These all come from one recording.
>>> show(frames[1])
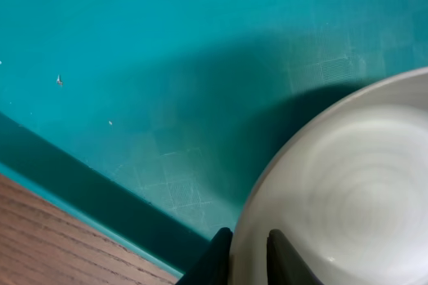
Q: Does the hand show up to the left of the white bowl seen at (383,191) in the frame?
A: yes
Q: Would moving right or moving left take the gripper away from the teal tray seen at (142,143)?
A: right
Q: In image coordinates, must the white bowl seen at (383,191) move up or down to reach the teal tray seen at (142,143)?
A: up
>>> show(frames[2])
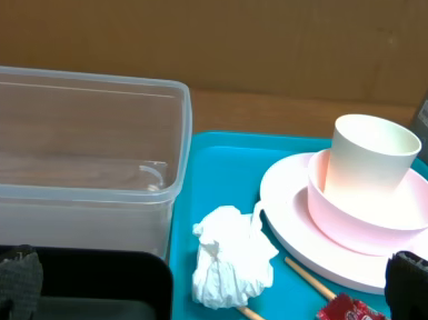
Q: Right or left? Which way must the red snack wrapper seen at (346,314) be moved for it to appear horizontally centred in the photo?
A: left
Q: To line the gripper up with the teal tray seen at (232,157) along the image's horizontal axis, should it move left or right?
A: right
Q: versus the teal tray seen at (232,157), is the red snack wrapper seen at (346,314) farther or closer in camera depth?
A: closer
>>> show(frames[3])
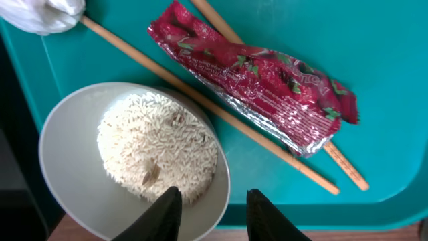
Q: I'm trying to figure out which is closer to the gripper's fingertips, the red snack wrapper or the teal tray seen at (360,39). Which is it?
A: the red snack wrapper
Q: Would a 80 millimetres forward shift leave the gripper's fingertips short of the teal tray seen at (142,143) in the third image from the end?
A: no
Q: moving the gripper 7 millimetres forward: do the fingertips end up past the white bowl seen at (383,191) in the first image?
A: no
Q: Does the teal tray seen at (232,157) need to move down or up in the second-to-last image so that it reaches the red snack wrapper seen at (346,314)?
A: down
